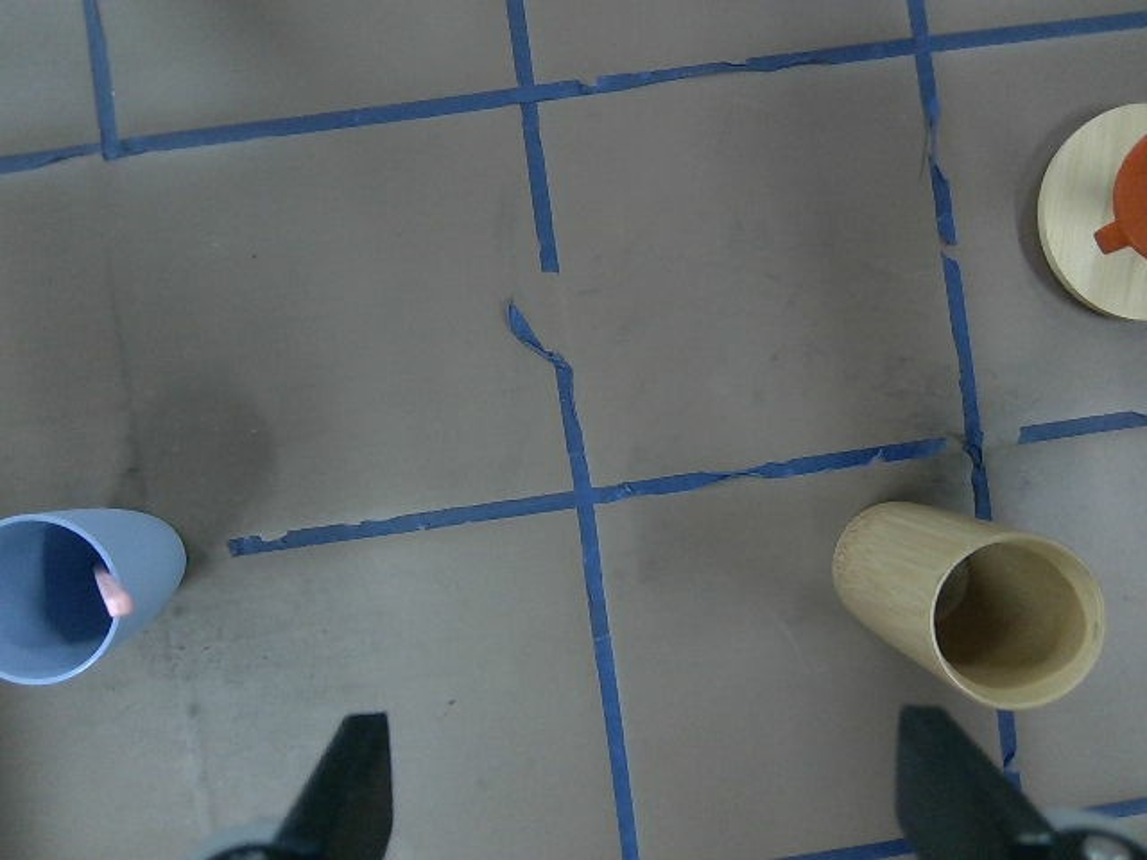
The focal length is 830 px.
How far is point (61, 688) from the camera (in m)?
0.484
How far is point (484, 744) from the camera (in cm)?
49.4
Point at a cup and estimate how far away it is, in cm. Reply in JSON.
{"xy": [990, 604], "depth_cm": 46.0}
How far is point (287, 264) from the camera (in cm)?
48.3
